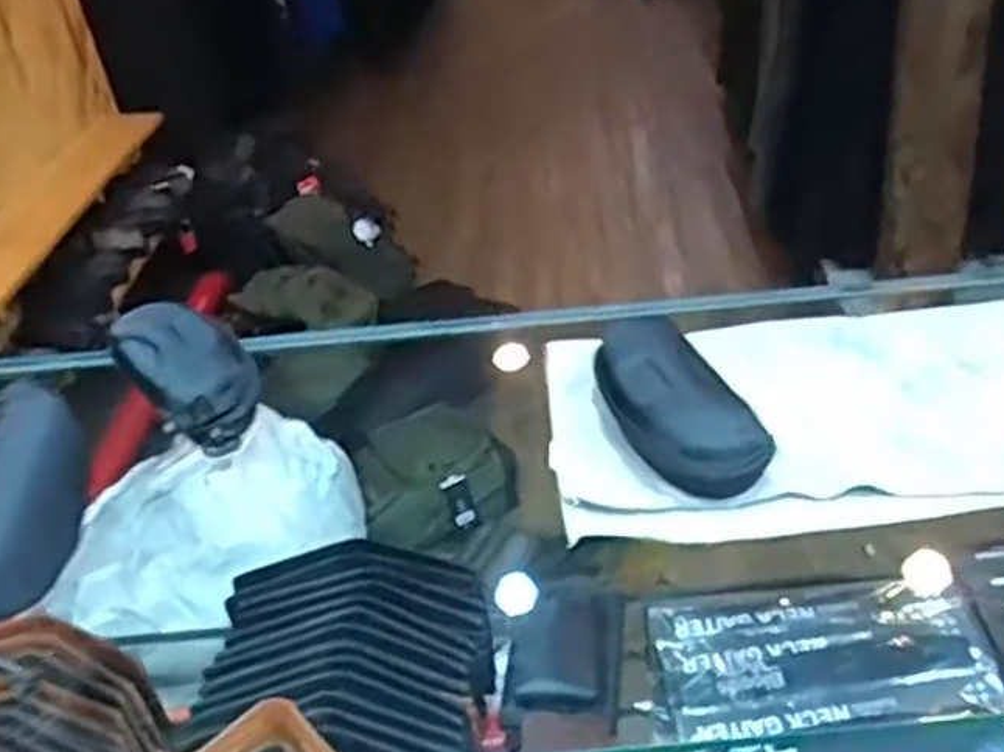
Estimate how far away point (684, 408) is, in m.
0.57
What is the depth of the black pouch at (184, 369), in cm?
66.7
